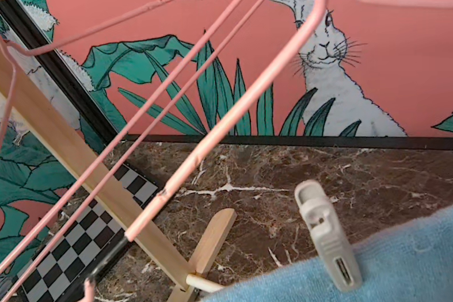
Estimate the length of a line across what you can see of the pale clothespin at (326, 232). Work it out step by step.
True span ≈ 5.4 cm
Edge pixels: (303, 181), (352, 290)
Span in pixels = √((352 − 303)² + (290 − 181)²) = 120 px
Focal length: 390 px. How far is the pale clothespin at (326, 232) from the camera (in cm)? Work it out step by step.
Depth = focal length × true span / span in pixels = 390 × 5.4 / 120 = 17.6 cm
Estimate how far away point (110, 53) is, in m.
0.708
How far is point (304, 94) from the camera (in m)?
0.555
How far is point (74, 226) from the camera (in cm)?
66.4
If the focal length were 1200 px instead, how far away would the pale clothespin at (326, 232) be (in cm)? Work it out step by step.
Depth = focal length × true span / span in pixels = 1200 × 5.4 / 120 = 54.0 cm
